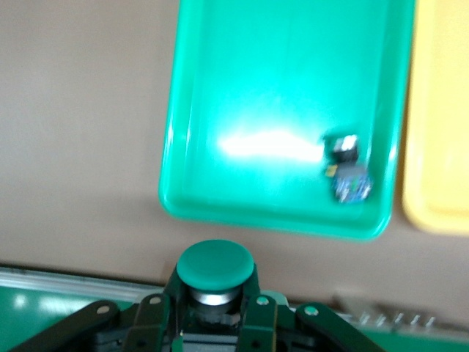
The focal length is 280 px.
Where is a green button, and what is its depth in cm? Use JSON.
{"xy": [214, 264], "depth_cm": 13.7}
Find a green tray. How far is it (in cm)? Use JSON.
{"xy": [279, 76], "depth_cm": 32.9}
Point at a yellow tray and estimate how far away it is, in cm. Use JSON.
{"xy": [435, 198], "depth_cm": 31.8}
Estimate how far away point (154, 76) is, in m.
0.34
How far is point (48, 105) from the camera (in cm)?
34.9
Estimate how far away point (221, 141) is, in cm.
33.3
